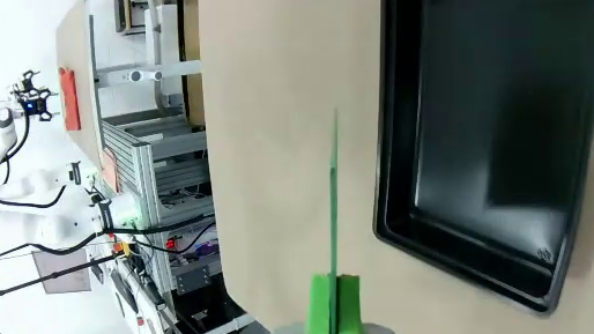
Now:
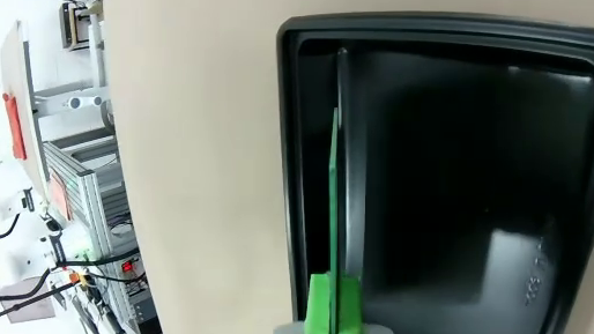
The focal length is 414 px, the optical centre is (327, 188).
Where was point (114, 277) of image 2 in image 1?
[160, 247]
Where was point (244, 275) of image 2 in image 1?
[322, 185]
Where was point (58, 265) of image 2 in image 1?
[104, 231]
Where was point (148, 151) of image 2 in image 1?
[237, 89]
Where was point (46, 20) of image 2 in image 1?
[100, 5]
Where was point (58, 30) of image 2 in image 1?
[112, 15]
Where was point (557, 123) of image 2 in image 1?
[574, 23]
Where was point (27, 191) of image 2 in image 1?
[75, 164]
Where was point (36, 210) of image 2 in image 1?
[82, 184]
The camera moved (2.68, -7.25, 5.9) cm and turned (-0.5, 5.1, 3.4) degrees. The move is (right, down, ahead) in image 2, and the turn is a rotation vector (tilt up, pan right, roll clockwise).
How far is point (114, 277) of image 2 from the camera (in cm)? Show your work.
Match in image 1: (160, 247)
Lens distortion: too large to triangulate
Depth ≈ 135.5 cm
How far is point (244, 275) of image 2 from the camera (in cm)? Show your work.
Match in image 1: (322, 185)
Lens distortion: small
With the camera's turn undone = (322, 185) rotated by (0.5, -5.1, -3.4) degrees = (285, 183)
Shift in y = 183 - 275 = -92 px
Pixels from centre = 183 - 188 = -5 px
Depth = (focal length × move down - pixels from centre × move ahead) / shift = (414 × (-7.25) - (-5) × 5.9) / (-92) = (-3001.5 - (-29.5)) / (-92) = -2972 / (-92) = 32.3 cm
